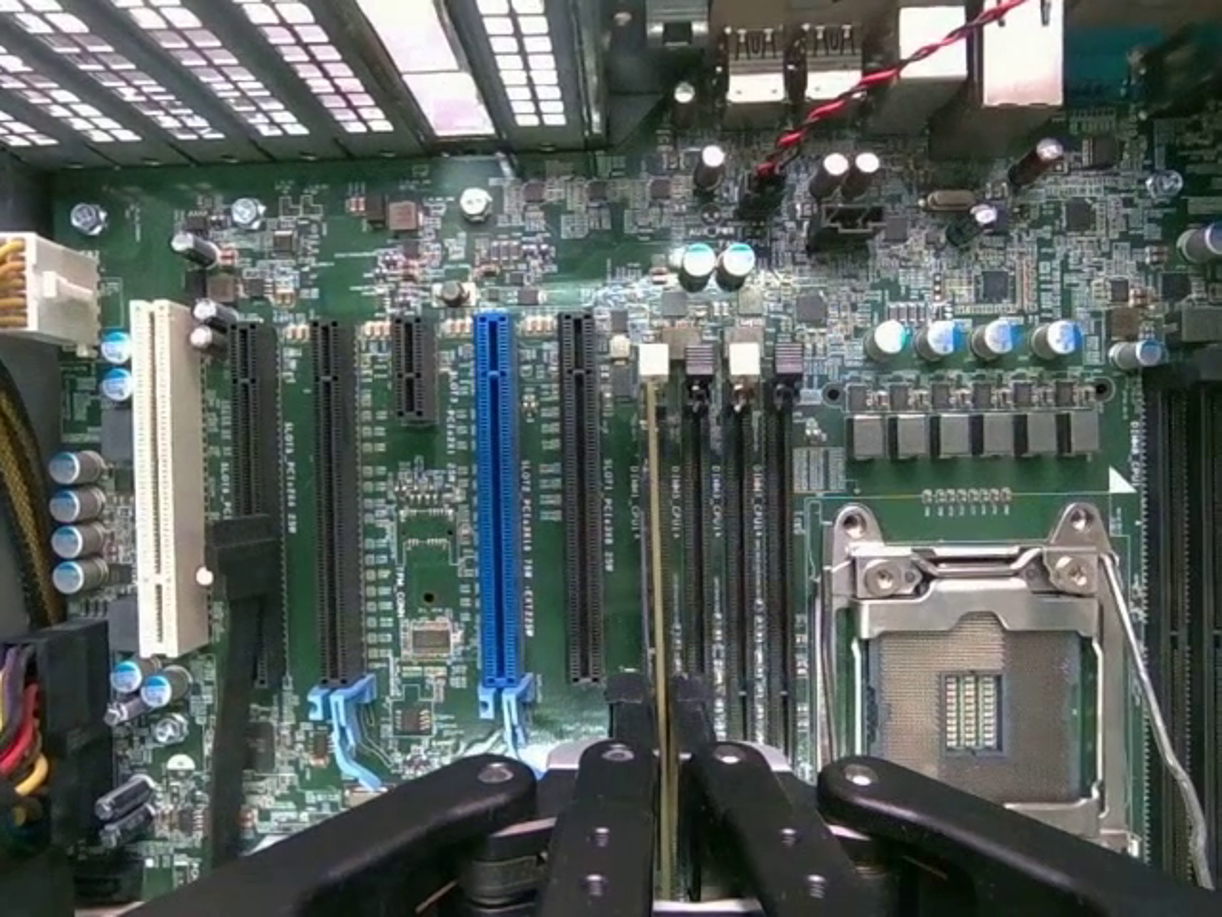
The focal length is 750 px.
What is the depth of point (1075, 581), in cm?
18.2
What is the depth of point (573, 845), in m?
0.082
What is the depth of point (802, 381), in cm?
18.7
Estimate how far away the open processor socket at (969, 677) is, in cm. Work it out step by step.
Real size ~ 7.8 cm
Opposite edges: (820, 678), (1127, 676)
Size in the image = sqrt((1127 - 820)**2 + (678 - 676)**2) = 307 px
Depth = focal length * real size / size in the image = 750 * 7.8 / 307 = 19.1 cm
